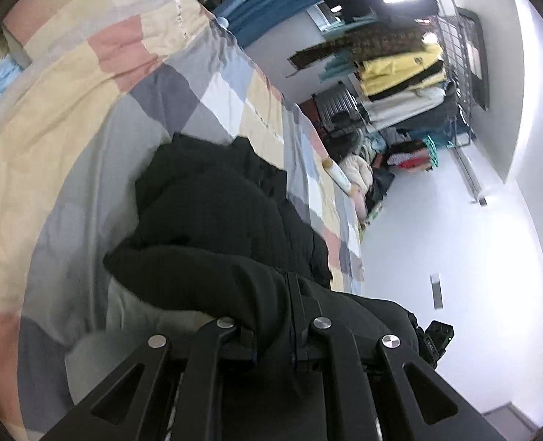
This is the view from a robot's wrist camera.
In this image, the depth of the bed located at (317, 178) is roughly 1.02 m.
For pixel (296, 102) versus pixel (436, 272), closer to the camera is pixel (436, 272).
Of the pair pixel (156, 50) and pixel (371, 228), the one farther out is pixel (371, 228).
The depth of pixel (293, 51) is 1.81 m.
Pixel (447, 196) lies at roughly 1.86 m from the camera.
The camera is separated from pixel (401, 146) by 1.96 m.
